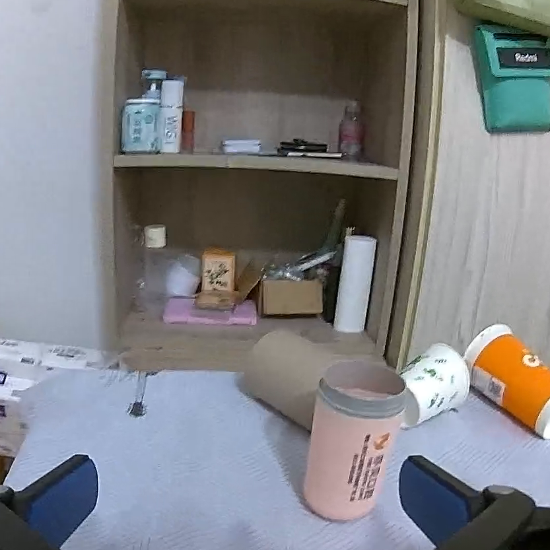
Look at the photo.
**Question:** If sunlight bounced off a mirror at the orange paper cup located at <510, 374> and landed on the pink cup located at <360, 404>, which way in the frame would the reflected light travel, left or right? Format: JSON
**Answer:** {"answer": "left"}

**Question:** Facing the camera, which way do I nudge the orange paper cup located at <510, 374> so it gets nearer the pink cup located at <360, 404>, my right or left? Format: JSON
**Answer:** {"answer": "right"}

